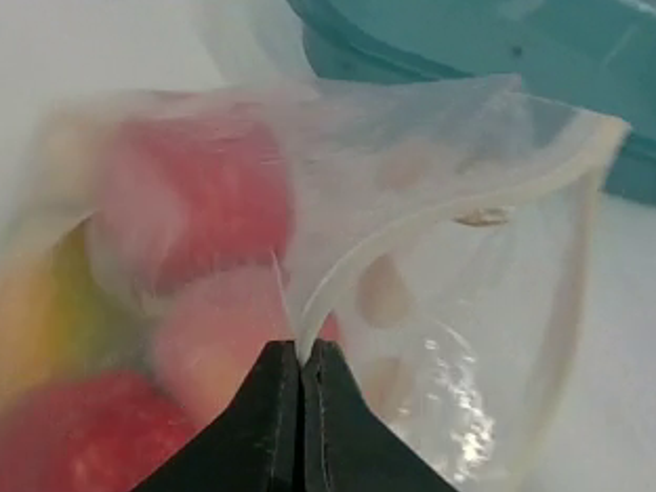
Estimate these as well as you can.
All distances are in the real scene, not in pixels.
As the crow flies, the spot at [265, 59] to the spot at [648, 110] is 288 mm.
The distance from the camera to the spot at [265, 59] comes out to 546 mm.
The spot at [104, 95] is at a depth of 471 mm.
